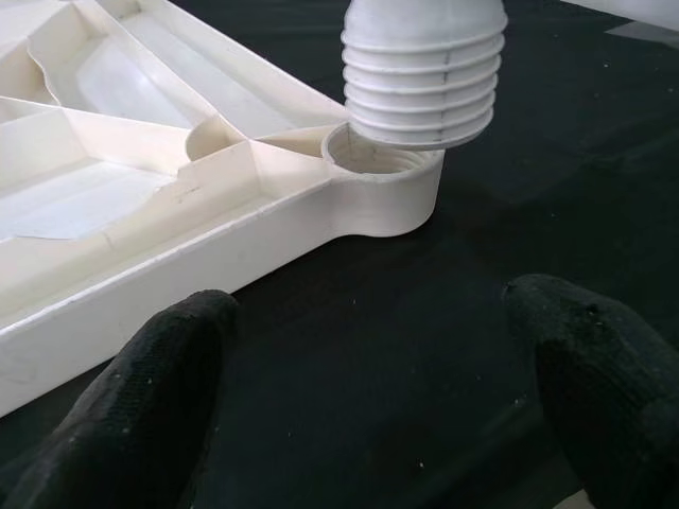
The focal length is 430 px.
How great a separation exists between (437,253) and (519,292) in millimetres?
131

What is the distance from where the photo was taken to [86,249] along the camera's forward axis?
20.8cm

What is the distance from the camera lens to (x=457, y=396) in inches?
6.76

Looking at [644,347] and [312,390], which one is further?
[312,390]

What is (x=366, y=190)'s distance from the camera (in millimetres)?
210

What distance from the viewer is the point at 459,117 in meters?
0.164

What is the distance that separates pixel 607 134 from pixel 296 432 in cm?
27.8

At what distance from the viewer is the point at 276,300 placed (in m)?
0.208

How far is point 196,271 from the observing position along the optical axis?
19.1 centimetres

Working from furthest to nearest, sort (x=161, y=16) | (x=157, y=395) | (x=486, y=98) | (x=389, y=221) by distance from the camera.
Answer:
(x=161, y=16), (x=389, y=221), (x=486, y=98), (x=157, y=395)

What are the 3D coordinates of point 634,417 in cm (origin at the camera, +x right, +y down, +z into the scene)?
(4.1, 2.2, 5.9)

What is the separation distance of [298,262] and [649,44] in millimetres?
400

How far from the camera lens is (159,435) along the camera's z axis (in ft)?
0.207

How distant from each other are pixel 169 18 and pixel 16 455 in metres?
0.431

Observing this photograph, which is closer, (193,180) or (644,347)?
(644,347)

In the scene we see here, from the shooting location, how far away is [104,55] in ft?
1.269

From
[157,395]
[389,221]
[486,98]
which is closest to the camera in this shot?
[157,395]

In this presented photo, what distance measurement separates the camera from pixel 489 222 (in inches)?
9.24

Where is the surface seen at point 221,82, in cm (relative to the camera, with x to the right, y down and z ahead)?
(-9.7, -14.6, 35.0)

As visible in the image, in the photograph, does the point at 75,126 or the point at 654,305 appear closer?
the point at 654,305

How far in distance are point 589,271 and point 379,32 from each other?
149 millimetres

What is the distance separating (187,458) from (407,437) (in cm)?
11.3

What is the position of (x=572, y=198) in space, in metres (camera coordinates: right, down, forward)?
(0.134, -0.035, 0.243)
